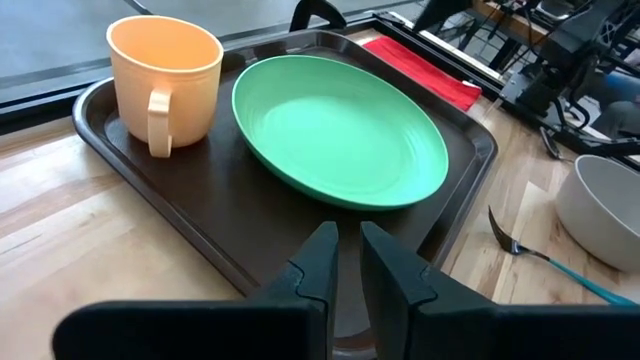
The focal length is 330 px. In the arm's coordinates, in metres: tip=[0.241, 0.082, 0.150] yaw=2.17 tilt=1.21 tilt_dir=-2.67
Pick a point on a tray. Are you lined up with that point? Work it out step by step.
Tray: at (299, 216)
Going straight down, the gripper lands: below the image
Gap right in the image ~ 0.013 m
Gap up in the image ~ 0.138 m
Image right, in the arm's axes = (cos(yaw), sin(yaw)) = (cos(2.17), sin(2.17)) = (-0.564, 0.826)
Image up, in the arm's axes = (-sin(yaw), cos(yaw)) = (-0.826, -0.564)
Move = gap right * image right + gap up * image up = 0.013 * (-0.564, 0.826) + 0.138 * (-0.826, -0.564) = (-0.121, -0.067) m
Target = tip + move = (0.241, 0.082) + (-0.121, -0.067) = (0.120, 0.015) m
Length of the move = sqrt((-0.121)**2 + (-0.067)**2) = 0.138 m
Lined up (within 0.02 m)? 0.138 >= 0.02, so no
